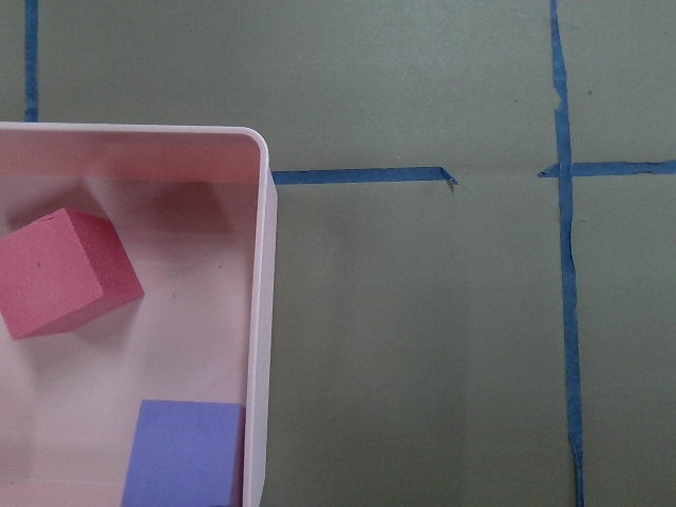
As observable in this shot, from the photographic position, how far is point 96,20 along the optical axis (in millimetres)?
375

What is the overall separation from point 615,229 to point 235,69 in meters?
0.308

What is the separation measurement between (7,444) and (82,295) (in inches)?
6.01

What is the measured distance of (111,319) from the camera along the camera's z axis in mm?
359

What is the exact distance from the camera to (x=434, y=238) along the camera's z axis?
0.361 metres

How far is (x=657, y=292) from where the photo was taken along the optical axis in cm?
35.6

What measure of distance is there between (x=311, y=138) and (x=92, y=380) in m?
0.240

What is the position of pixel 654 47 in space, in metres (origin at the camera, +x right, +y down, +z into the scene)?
(0.237, -0.155, 0.366)

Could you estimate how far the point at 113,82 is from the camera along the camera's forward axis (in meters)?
0.371

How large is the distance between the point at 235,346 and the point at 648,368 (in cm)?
30.0

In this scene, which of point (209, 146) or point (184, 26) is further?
point (184, 26)

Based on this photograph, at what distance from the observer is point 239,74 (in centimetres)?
37.0

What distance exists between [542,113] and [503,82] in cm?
3.7

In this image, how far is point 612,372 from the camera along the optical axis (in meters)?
0.353

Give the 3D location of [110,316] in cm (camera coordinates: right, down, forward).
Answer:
(-16.8, 4.7, 35.9)

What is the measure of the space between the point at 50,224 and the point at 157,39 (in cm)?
16.6

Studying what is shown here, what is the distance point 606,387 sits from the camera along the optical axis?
0.353 metres

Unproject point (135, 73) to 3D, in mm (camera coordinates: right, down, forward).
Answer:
(-155, -136, 371)

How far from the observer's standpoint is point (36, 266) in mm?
301

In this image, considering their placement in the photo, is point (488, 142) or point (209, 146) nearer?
point (209, 146)
